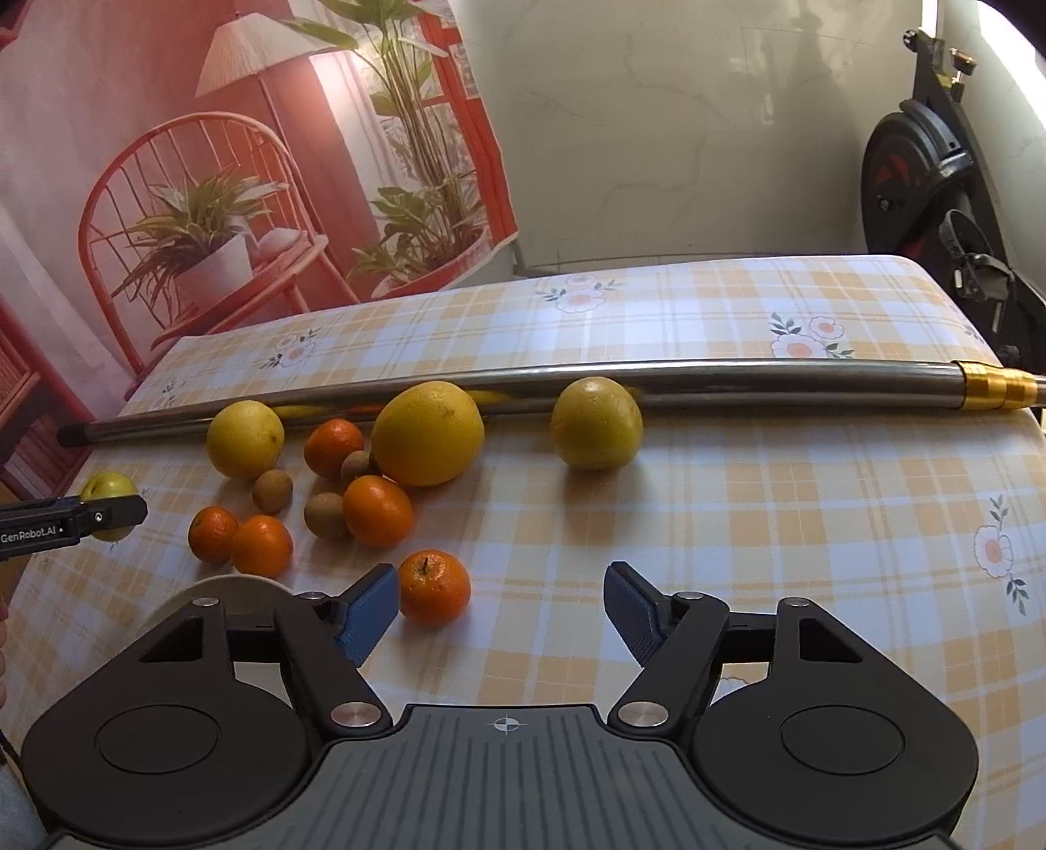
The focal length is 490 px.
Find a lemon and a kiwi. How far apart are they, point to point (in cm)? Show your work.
Lemon: pixel (426, 435), depth ≈ 24.6 cm
Kiwi: pixel (325, 518), depth ≈ 26.1 cm
Difference across the image ≈ 7.6 cm
Depth difference = 26.1 - 24.6 = 1.5 cm
Straight-line distance = √(difference across the image² + depth difference²) = √(7.6² + 1.5²) = 7.7 cm
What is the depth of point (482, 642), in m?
0.21
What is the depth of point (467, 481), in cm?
27.6
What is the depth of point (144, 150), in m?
0.49
